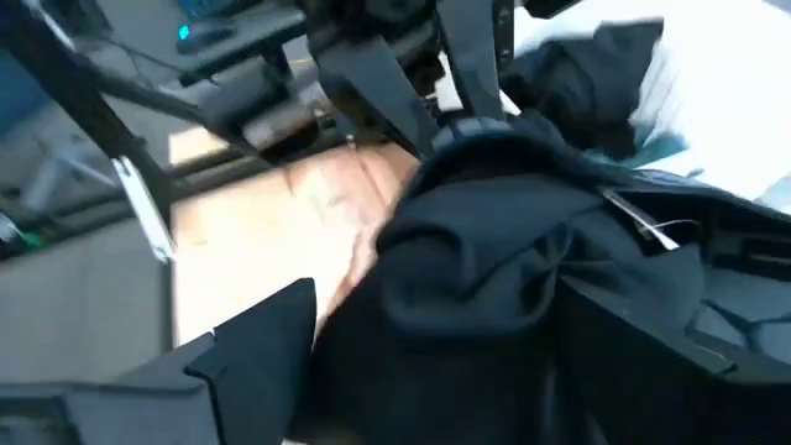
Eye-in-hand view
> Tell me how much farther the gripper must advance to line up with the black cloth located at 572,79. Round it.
I'd say 37 cm.
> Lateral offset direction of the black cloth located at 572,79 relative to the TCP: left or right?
I'm going with right.
